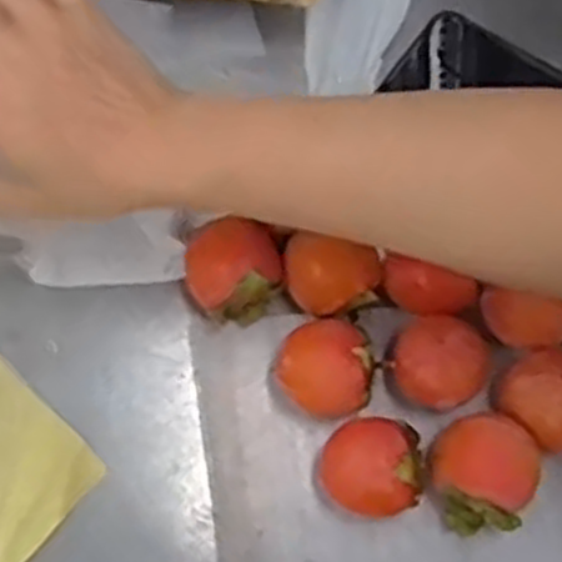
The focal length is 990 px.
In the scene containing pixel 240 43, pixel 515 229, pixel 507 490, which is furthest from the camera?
pixel 240 43

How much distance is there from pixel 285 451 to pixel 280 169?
0.538 ft

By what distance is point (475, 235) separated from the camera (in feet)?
1.210

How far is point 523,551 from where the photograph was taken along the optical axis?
0.487 m

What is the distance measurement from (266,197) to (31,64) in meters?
0.112

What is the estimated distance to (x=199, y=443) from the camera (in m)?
0.483

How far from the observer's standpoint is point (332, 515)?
1.595 ft

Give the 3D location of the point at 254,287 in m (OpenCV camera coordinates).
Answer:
(-0.013, 0.003, 0.468)

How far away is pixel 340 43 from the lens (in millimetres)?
541

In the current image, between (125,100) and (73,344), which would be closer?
(125,100)

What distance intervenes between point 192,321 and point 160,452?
0.066m

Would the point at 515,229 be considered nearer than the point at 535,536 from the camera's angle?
Yes

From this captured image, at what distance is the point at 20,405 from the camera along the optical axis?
46.6cm

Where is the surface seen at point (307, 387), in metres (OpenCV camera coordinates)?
(0.012, 0.050, 0.473)

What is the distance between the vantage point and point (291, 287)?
489mm

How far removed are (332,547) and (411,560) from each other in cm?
3.7

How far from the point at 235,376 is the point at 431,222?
6.22 inches

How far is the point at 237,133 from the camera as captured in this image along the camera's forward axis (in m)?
0.394

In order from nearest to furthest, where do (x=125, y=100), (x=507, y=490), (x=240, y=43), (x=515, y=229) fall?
(x=515, y=229) → (x=125, y=100) → (x=507, y=490) → (x=240, y=43)

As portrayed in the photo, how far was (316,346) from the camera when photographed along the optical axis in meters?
0.466

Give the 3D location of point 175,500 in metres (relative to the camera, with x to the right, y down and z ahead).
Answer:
(-0.051, 0.106, 0.477)

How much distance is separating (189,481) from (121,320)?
86 millimetres

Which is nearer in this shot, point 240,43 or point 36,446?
point 36,446
